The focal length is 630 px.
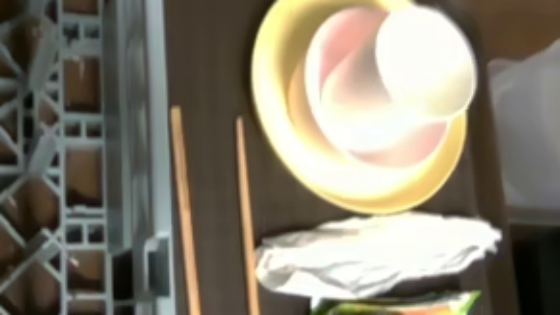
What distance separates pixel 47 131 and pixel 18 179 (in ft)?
0.134

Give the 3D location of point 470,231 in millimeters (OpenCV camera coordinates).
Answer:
(143, 58, 505)

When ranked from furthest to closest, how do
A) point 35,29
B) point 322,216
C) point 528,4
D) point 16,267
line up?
point 528,4
point 322,216
point 35,29
point 16,267

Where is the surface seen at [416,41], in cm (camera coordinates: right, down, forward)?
(8.4, -7.3, 42.5)

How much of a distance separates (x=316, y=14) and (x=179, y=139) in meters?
0.151

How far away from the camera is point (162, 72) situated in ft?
1.073

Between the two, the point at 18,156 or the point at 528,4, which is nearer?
the point at 18,156

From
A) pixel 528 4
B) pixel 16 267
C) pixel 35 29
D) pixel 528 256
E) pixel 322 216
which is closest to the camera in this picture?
pixel 16 267

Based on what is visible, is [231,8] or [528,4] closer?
[231,8]

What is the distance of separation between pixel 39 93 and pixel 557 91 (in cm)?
42.1

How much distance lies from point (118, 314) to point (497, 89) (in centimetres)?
36.6

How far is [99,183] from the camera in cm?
38.7

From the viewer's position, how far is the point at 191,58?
44.6 centimetres

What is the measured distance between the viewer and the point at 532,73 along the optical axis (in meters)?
0.547

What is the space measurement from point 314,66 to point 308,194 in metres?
0.093

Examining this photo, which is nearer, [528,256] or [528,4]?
[528,256]

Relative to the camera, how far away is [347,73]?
1.405 feet

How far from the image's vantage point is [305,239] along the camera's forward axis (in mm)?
435

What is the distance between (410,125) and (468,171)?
0.396 feet

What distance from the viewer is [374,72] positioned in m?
0.406

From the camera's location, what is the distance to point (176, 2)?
45.1 centimetres

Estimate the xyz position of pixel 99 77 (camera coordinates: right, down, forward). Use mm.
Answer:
(-119, -53, 404)

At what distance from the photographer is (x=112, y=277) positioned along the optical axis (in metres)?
0.371
